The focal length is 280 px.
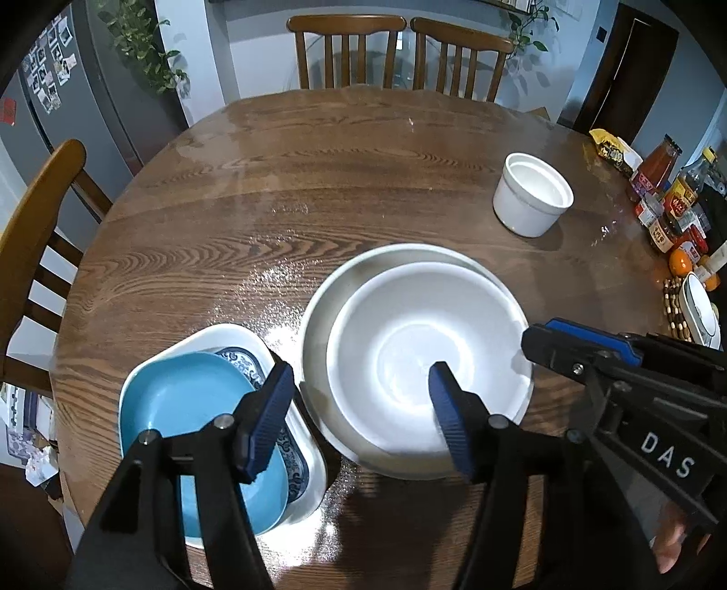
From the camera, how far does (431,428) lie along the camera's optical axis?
0.140 meters

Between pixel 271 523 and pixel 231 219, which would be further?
pixel 231 219

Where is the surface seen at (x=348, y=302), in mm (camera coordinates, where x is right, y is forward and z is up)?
(-10, 160, -3)

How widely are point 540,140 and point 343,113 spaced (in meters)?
0.367

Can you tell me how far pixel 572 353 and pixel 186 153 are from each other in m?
0.504

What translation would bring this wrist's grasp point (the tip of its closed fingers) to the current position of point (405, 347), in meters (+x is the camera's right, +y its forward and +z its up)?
(0.025, 0.036, 0.004)

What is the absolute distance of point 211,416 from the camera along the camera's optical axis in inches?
6.28

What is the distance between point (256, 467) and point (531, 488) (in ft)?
0.682

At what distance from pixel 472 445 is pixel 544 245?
0.276 metres

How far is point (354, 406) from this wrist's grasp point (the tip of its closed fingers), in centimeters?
2.4

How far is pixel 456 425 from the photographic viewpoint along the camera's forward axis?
0.080 metres

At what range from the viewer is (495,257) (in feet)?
0.815

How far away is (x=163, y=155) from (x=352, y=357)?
1.533ft

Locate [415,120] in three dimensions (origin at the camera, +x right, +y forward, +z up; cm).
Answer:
(8.0, 37.0, 27.7)

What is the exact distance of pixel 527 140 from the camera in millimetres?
379

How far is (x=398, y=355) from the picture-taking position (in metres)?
0.164

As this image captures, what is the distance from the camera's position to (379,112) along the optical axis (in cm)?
37.7

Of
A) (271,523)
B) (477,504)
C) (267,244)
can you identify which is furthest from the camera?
(267,244)

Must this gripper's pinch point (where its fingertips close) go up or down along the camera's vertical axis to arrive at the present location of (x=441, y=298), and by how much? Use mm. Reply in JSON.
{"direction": "up", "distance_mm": 34}

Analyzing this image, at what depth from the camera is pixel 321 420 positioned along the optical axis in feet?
0.415

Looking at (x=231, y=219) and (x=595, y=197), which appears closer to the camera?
(x=231, y=219)

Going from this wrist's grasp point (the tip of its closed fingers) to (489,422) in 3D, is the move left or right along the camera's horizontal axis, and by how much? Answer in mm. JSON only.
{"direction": "right", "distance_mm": 39}

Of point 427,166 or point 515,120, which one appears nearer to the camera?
point 427,166

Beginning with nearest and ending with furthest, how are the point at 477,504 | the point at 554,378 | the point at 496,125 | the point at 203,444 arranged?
the point at 203,444 → the point at 477,504 → the point at 554,378 → the point at 496,125

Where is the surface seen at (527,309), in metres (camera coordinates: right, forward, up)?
(0.148, 0.223, -0.012)

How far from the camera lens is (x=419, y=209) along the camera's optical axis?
272 mm

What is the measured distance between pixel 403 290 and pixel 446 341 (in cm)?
4.3
